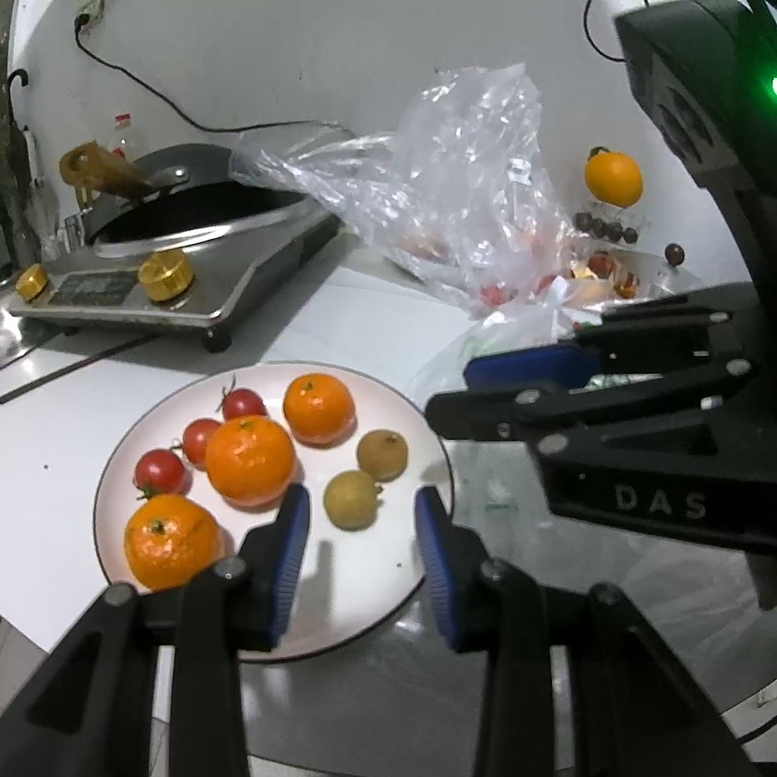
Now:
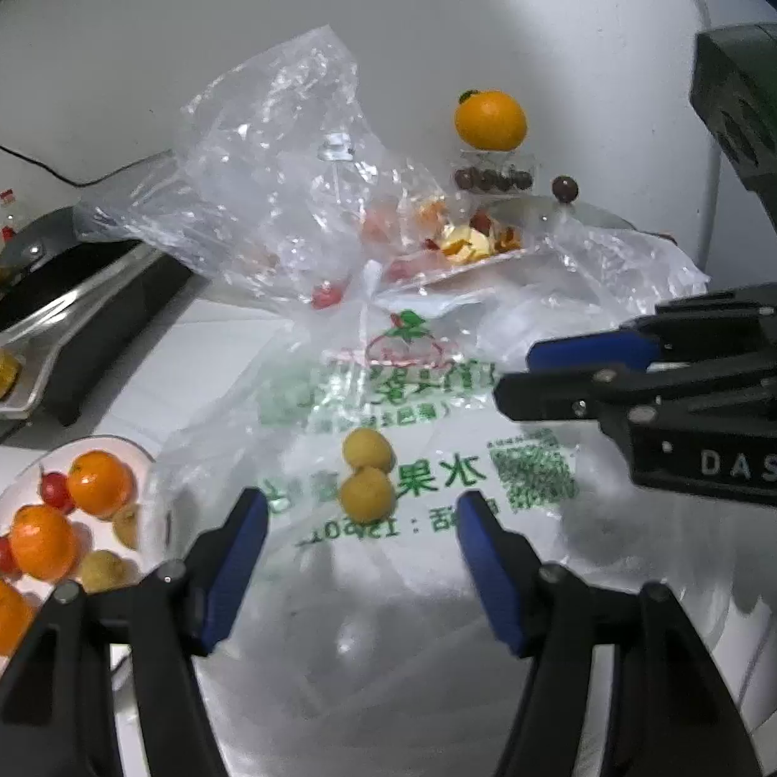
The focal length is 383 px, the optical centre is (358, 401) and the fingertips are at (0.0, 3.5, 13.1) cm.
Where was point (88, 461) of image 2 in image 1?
[323, 382]
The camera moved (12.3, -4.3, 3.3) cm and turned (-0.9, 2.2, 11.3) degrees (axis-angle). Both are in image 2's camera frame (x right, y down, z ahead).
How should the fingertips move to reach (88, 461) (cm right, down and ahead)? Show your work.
In image 1: (323, 382)
Lens distortion: too large to triangulate
Estimated depth ≈ 17.5 cm
Right of the camera ≈ -15.3 cm
Down from the camera ≈ 3.4 cm
From the fingertips = (right, down, depth) - fingertips = (-15.3, 3.4, 17.5) - (0.0, 3.5, 13.1) = (-15.3, -0.1, 4.4) cm
Between the fingers? no
